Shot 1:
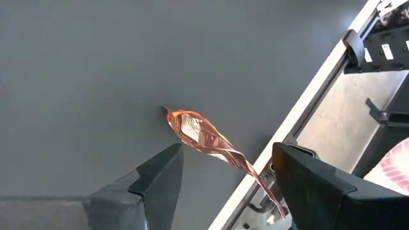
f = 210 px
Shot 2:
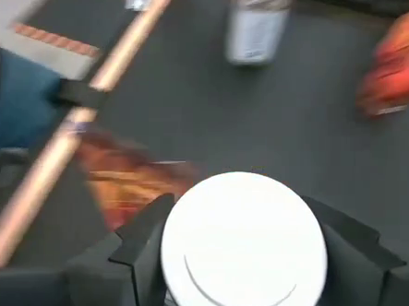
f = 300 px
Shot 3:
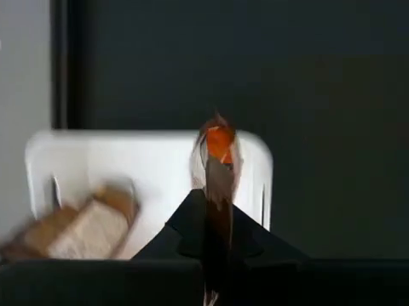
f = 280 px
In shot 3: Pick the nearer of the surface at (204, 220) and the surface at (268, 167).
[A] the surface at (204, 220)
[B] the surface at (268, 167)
[A]
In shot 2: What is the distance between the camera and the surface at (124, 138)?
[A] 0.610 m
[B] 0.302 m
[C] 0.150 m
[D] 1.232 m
[B]
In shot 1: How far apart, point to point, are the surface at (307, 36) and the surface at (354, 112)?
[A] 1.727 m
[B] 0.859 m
[A]
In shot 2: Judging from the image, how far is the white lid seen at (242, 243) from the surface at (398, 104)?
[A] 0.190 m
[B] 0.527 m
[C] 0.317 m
[C]
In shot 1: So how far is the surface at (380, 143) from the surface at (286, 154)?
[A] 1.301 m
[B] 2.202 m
[B]
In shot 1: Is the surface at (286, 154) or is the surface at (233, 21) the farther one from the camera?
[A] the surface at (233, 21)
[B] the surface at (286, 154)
[A]
